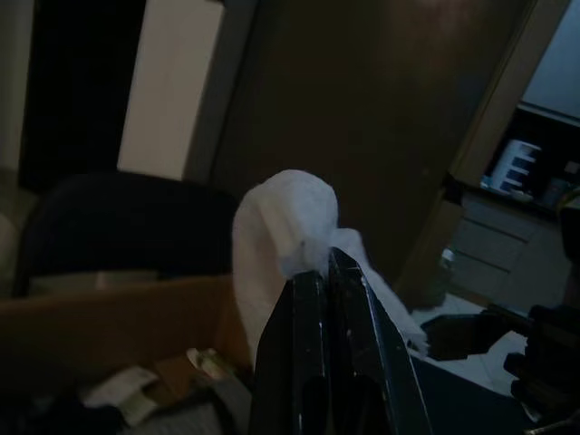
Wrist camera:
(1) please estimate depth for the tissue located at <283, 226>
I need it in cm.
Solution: 10.0cm
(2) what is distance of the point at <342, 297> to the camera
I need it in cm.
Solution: 8.0cm
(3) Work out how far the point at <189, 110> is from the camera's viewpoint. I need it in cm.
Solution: 70.9cm
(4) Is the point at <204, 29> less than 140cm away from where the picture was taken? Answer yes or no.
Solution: yes
